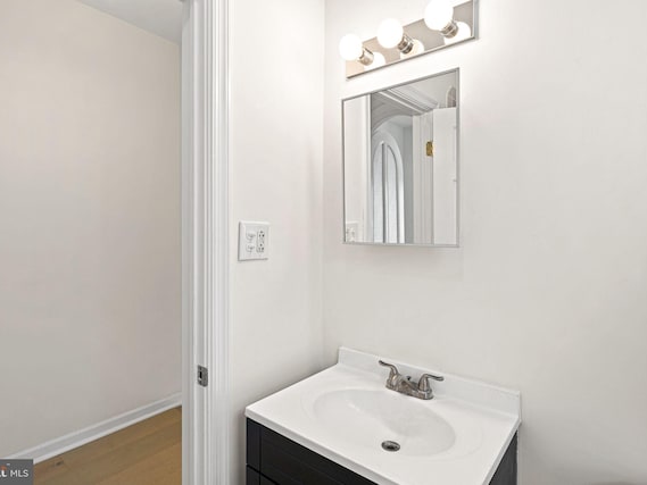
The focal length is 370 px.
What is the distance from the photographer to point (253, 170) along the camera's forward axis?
47.0 inches

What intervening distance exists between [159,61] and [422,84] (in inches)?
81.9

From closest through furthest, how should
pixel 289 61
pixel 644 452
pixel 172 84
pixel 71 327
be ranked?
1. pixel 644 452
2. pixel 289 61
3. pixel 71 327
4. pixel 172 84

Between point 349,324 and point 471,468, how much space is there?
663mm

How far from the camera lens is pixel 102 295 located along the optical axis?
2238 mm

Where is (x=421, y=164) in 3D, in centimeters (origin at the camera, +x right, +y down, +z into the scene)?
(31, -25, 117)

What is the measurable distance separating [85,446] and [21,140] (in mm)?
1758

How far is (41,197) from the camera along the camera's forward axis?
1.98m

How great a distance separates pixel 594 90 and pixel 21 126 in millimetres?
2447

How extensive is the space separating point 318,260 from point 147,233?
5.01 feet

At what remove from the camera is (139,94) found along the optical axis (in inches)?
93.6

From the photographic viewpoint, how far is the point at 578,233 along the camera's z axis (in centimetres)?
95

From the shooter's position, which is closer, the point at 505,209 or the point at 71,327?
the point at 505,209

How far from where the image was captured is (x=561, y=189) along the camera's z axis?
38.3 inches

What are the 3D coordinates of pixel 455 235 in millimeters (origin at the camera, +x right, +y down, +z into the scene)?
(398, -21, 1119)

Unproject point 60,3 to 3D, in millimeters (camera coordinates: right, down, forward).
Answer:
(-1452, -1319, 2014)

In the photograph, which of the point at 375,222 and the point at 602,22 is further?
the point at 375,222

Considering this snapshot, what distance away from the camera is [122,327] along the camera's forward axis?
7.69ft

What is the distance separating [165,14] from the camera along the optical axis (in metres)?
2.22

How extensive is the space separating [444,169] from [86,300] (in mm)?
2130

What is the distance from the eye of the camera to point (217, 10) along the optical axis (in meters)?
1.08

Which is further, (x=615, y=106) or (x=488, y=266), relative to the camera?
(x=488, y=266)

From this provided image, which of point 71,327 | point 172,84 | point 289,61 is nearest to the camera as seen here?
point 289,61
